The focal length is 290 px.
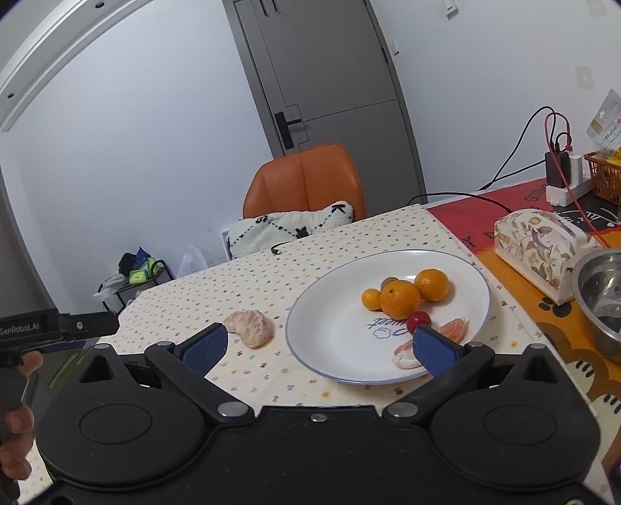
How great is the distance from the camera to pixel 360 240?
52.6cm

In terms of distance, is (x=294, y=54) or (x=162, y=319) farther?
(x=294, y=54)

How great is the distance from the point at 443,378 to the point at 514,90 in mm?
995

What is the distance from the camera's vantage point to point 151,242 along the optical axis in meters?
1.884

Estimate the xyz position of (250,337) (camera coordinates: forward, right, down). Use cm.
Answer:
(33.7, -8.3, 9.8)

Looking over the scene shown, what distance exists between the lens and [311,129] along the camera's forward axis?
1661 mm

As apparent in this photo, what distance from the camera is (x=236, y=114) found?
1598mm

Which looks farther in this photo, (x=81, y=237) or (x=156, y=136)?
(x=81, y=237)

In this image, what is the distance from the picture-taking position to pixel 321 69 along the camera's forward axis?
1509mm

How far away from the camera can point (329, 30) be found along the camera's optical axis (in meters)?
1.400

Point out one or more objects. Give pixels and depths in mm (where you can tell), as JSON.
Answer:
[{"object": "white plate", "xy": [342, 342], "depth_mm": 296}, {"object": "floral box", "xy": [540, 248], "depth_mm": 246}, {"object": "steel bowl", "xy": [600, 288]}, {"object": "red fruit", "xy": [418, 319]}]

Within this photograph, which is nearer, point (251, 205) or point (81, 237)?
point (251, 205)

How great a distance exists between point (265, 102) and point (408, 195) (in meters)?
1.104

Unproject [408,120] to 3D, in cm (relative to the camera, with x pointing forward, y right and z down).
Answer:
(164.9, 57.5, -86.9)

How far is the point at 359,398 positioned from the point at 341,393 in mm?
19

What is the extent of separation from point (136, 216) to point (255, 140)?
1044 mm

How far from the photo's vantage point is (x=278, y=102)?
5.182 feet

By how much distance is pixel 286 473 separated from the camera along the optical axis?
39 millimetres
